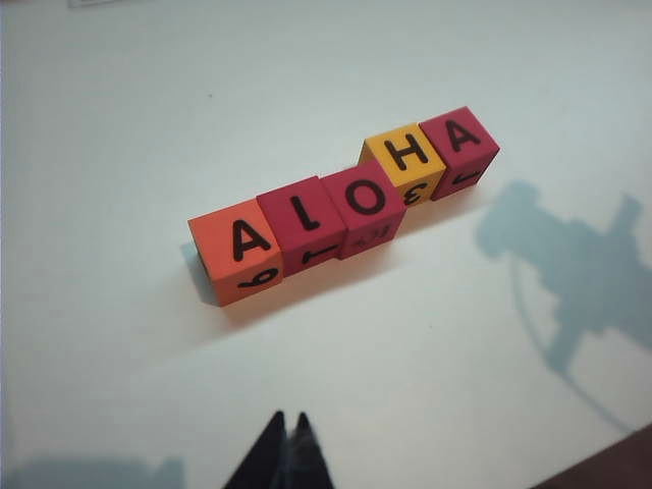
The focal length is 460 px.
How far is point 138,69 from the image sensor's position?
45.2cm

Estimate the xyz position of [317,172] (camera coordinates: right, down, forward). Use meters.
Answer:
(-0.016, -0.066, 0.418)

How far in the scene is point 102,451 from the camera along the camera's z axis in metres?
0.298

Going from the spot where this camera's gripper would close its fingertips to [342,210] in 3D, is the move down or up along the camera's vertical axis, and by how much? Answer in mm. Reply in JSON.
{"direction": "up", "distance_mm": 64}

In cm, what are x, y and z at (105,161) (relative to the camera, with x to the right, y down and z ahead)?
(-19.7, -7.3, 40.0)

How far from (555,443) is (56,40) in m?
0.567

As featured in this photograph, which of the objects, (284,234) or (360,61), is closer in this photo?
(284,234)

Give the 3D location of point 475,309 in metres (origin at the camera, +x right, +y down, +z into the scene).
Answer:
(0.113, 0.051, 0.372)

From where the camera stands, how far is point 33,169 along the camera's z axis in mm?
389

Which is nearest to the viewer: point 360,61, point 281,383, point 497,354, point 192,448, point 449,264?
point 192,448

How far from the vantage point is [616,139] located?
1.561 ft

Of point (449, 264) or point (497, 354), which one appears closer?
point (497, 354)

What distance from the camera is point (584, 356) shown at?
1.190ft

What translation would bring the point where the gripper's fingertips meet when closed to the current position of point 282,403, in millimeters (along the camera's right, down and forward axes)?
(-27, 73, 229)

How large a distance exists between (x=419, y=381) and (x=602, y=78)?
40.9 centimetres

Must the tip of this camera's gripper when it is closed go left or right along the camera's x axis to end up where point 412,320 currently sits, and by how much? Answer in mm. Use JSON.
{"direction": "right", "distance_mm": 70}

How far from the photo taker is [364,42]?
1.651 feet

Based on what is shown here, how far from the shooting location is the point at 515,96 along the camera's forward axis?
1.605ft

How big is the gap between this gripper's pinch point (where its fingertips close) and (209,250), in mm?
238

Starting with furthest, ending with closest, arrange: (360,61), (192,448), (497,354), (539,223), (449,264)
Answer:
(360,61) > (539,223) > (449,264) > (497,354) > (192,448)

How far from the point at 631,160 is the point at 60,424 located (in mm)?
541

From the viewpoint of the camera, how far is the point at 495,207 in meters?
0.421

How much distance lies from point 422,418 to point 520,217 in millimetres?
202

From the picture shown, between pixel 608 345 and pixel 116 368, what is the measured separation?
0.372 m

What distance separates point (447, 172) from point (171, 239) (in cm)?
23.1

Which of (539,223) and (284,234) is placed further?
(539,223)

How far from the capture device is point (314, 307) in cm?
35.9
